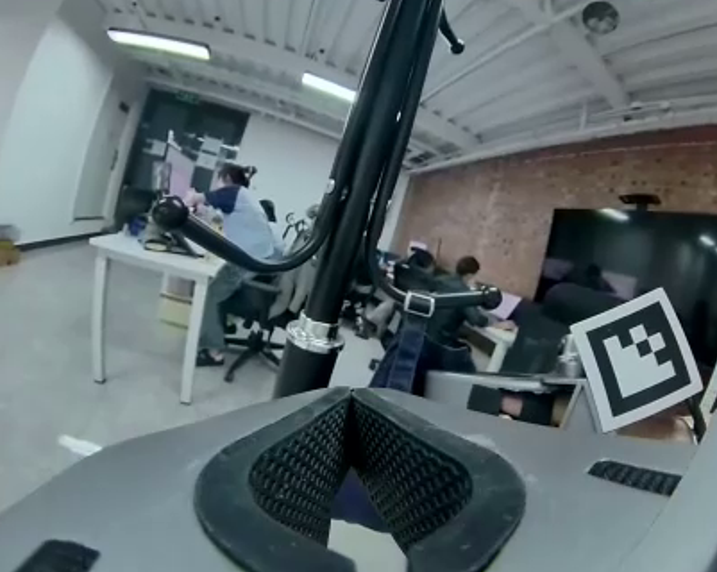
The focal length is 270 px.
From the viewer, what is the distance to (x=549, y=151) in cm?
219.4

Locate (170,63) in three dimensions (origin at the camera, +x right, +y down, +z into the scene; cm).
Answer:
(-247.9, -289.6, 239.0)

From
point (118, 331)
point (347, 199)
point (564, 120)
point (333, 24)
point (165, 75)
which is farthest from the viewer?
point (165, 75)

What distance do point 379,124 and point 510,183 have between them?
3135 millimetres

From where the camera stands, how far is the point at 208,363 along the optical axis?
1630mm

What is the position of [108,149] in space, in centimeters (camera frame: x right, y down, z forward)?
(-366.7, -192.1, 273.3)

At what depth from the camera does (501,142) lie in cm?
283.7

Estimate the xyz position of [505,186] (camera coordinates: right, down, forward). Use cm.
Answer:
(166.1, -108.4, 271.4)

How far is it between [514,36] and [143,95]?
506.0 centimetres

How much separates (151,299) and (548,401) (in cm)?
285.7

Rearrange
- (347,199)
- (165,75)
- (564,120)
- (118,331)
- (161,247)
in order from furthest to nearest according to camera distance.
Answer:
(165,75) > (564,120) > (118,331) > (161,247) > (347,199)

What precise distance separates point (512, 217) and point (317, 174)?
122.09 inches

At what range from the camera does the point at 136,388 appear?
45.69 inches

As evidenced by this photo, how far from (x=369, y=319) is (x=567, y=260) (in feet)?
6.792

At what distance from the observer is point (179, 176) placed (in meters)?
1.423

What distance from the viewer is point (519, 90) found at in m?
2.013

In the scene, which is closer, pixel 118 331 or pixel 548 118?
pixel 118 331

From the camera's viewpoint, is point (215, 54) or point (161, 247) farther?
point (215, 54)

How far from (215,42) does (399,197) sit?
3.659 metres

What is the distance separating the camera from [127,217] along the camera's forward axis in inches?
43.97

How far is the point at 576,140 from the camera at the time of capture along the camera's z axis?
1.856 m

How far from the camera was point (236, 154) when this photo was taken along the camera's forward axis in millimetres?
3820

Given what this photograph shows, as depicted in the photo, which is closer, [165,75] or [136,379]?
[136,379]
